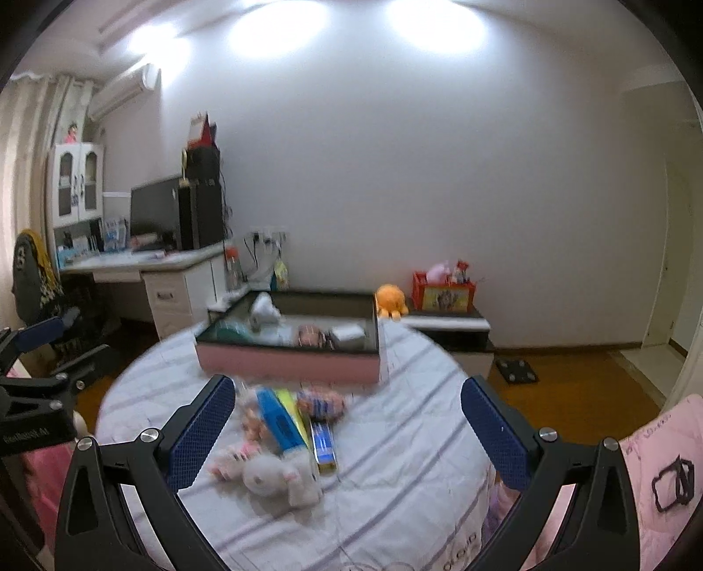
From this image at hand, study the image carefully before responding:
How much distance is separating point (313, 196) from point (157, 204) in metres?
1.03

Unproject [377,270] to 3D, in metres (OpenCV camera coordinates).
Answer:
(0.182, -0.175, 1.553)

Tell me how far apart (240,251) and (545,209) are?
6.422 feet

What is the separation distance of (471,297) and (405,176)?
2.448ft

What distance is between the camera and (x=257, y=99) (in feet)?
4.06

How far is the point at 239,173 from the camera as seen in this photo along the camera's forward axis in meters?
1.41

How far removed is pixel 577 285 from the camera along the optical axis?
143.9cm

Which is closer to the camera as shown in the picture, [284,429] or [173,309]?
[284,429]

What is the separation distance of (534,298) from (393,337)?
1569 millimetres

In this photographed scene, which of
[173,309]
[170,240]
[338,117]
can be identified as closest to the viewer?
[173,309]

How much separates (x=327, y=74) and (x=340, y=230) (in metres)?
0.98

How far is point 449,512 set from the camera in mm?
175

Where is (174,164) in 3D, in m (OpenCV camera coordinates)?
(-1.173, -0.930, 1.405)

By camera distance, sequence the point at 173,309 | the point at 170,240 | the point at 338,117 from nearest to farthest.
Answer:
the point at 173,309
the point at 338,117
the point at 170,240

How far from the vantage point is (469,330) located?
47.67 inches

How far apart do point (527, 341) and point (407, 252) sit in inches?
44.35

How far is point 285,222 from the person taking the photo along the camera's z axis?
4.918 ft

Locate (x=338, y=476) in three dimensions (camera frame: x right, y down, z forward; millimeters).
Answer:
(-8, 170, 223)

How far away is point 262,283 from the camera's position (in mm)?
1581

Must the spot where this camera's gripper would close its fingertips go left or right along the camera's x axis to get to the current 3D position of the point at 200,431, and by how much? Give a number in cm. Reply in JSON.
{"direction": "left", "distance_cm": 5.1}

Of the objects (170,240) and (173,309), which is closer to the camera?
(173,309)

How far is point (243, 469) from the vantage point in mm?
193

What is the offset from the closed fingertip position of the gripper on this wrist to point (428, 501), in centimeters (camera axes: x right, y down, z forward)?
(7.3, 14.5, 5.9)

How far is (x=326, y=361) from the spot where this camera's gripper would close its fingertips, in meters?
0.23

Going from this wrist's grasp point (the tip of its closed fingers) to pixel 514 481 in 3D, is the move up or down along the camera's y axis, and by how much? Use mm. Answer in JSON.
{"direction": "down", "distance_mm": 20}

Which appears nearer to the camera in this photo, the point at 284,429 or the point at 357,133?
the point at 284,429

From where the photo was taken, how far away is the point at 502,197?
1.33 metres
